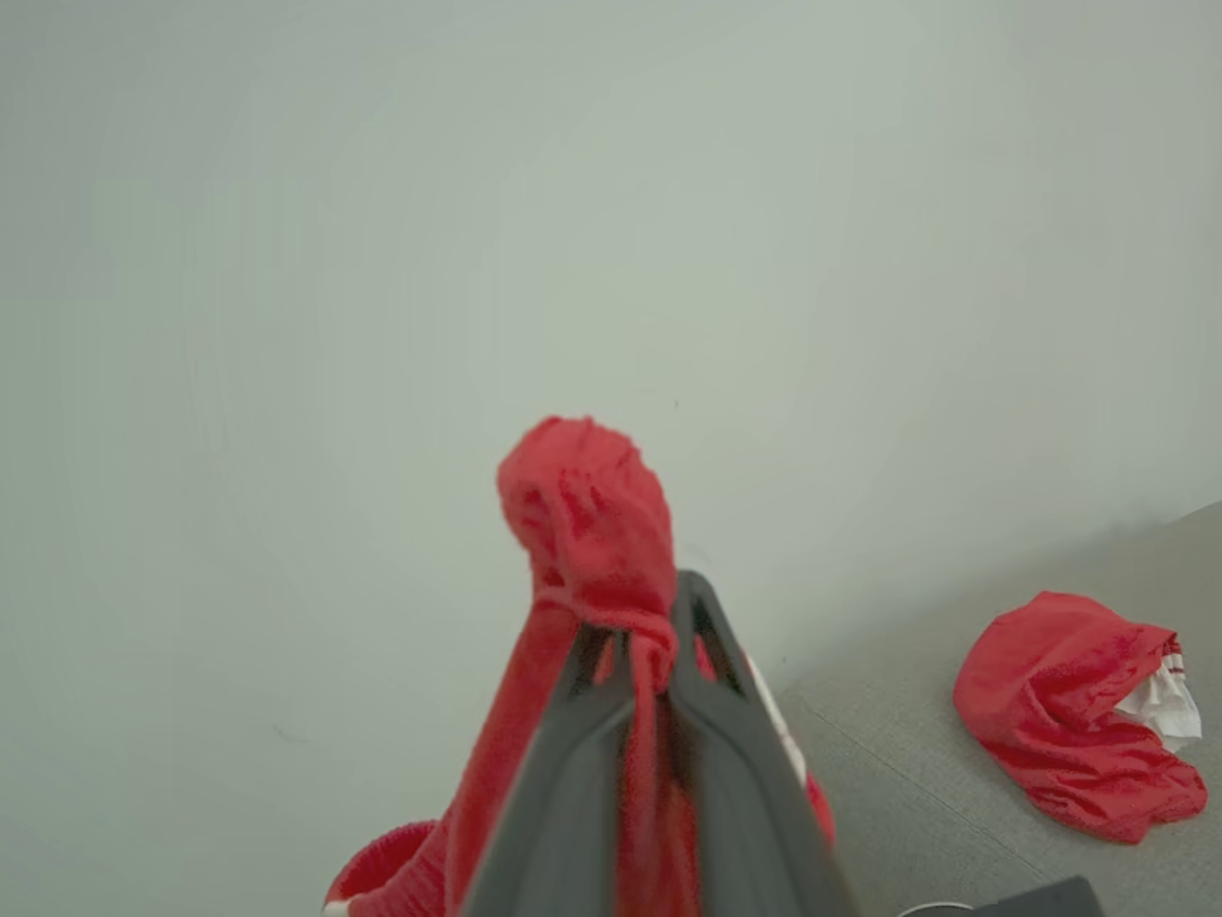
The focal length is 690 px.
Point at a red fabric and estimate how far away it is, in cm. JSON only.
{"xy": [1061, 658], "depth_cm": 51.6}
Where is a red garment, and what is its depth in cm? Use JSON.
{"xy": [574, 481], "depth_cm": 8.9}
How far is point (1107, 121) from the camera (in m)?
0.884
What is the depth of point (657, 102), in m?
0.599
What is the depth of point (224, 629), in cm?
54.8
